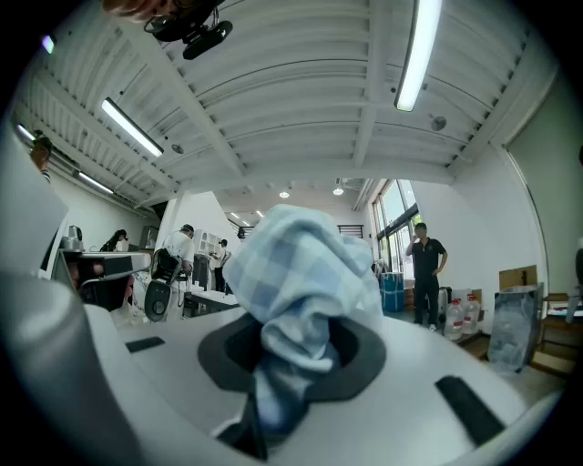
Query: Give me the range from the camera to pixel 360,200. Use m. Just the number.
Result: 6.55
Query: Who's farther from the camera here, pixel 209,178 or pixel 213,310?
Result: pixel 209,178
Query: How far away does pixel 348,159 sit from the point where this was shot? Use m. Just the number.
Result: 1.99
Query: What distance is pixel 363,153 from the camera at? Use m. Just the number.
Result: 1.66
